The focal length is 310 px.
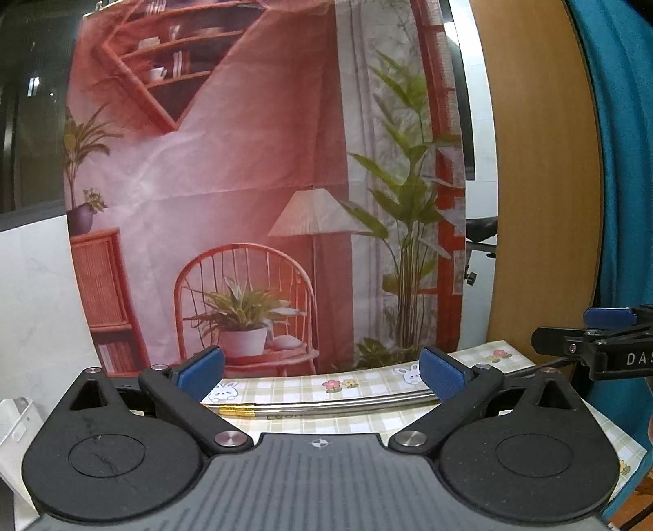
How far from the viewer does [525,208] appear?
665mm

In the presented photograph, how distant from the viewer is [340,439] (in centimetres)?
6.0

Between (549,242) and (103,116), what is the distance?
1301 mm

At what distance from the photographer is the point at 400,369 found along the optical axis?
730 mm

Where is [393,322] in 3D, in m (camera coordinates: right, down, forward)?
(0.230, 0.151, 0.937)

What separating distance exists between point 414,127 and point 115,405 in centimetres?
93.6

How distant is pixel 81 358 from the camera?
95.5 cm

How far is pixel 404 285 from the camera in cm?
91.1

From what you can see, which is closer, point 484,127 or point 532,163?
point 532,163

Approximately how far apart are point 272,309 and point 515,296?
706 millimetres

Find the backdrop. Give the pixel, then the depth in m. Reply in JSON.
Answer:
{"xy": [245, 184], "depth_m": 0.767}

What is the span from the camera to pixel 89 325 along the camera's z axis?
0.772 m

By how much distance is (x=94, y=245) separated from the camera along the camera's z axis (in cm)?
72.0

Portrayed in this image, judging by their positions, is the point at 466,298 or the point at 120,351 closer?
the point at 120,351

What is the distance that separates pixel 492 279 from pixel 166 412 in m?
1.395

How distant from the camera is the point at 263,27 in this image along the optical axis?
64.6 centimetres

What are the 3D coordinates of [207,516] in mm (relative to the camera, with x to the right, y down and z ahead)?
(-19, 41, 36)

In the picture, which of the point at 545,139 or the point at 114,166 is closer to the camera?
the point at 545,139
